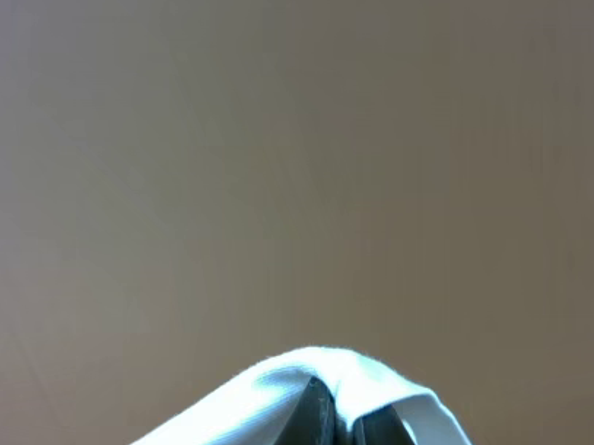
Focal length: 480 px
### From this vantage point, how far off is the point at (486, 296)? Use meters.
0.182 meters.

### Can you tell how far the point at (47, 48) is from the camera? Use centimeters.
21.4 centimeters.

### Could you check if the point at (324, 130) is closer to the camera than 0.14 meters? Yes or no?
No.

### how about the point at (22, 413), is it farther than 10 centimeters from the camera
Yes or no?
Yes.

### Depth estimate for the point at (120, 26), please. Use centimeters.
19.8 centimeters.

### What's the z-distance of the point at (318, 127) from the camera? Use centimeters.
18.2 centimeters.

